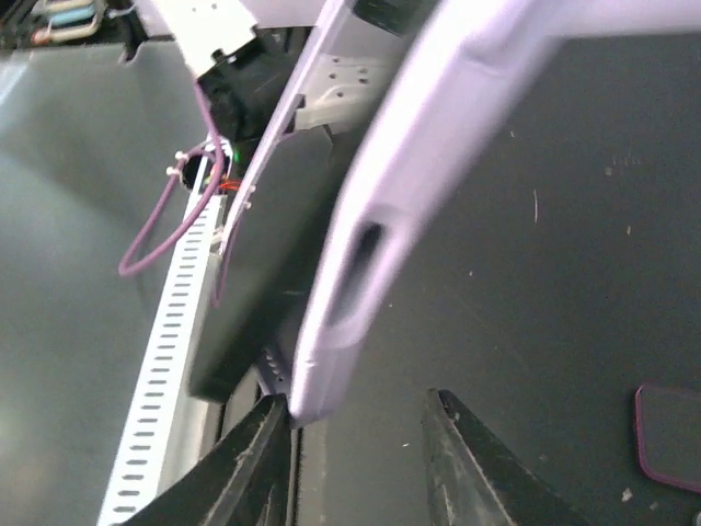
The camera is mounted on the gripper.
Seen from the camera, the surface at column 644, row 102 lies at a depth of 531 mm.
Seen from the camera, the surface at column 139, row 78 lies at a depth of 646 mm.
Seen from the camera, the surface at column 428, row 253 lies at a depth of 435 mm.
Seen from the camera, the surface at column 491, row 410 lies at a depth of 348 mm.
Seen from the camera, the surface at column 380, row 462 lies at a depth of 333 mm.
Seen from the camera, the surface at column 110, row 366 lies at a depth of 395 mm.
